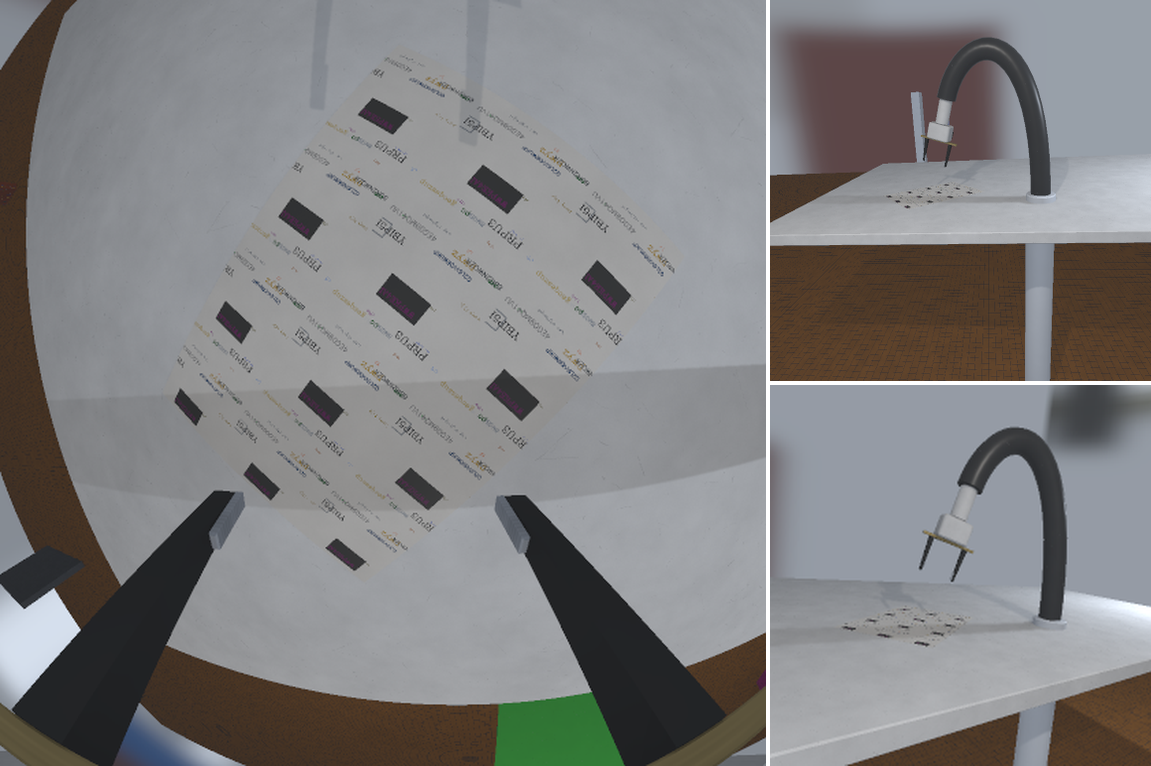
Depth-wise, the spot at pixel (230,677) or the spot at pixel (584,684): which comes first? The spot at pixel (584,684)
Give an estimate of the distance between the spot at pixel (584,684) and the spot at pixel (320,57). 540 mm
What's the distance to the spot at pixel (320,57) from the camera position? 170 mm
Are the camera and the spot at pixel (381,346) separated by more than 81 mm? Yes
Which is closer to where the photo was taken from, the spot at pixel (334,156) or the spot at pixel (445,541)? The spot at pixel (334,156)
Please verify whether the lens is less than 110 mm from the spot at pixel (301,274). No
